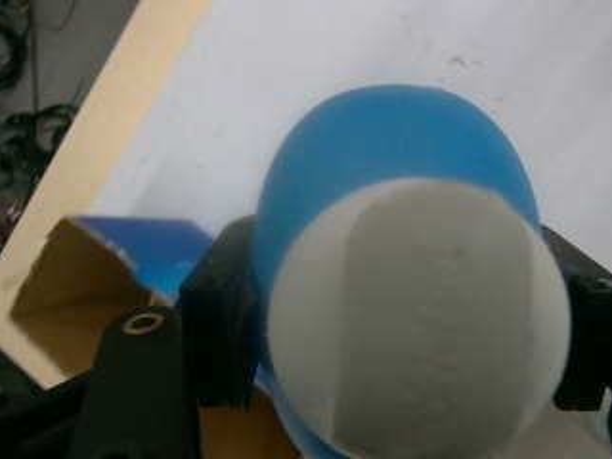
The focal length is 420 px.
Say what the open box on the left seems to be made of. Cardboard
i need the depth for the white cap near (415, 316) 64 mm
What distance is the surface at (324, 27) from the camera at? 425 mm
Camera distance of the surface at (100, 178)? 516 mm
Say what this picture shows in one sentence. A close-up view of a black gripper grasping a blue container with a white top over a white surface, beside an open box.
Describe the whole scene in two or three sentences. A black gripper holds a blue bottle-like container with a rounded white top, seen close up from above. Beneath it is a white surface with a pale tan edge, and an open cardboard box with a blue outside lies to the left. Dark cables are visible in the top-left corner.
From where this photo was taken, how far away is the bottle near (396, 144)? 73 mm
